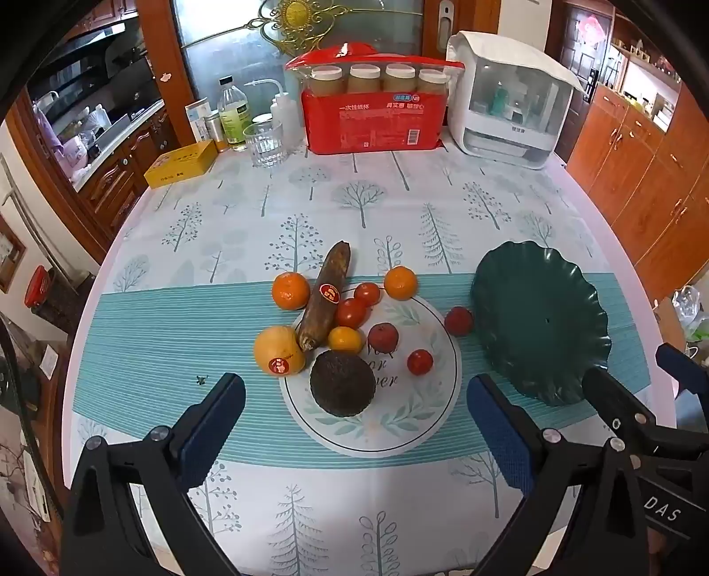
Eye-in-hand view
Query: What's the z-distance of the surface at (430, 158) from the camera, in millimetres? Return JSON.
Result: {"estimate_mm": 508}
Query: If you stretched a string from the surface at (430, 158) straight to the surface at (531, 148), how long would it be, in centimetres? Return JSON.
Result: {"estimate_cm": 26.8}
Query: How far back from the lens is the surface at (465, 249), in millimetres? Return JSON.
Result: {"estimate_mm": 377}
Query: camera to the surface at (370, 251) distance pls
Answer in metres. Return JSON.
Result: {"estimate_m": 0.377}
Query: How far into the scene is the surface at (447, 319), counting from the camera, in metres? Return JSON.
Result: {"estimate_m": 0.300}
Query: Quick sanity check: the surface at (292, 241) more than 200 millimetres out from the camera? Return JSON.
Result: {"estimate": true}
